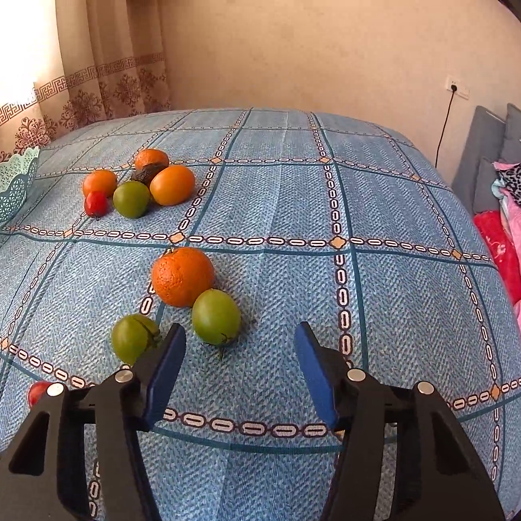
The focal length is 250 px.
the green tomato at pixel (214, 314) - width: 3 centimetres.
the orange at pixel (181, 273) to the blue checked bedspread at pixel (321, 219) straight line: 13 centimetres.
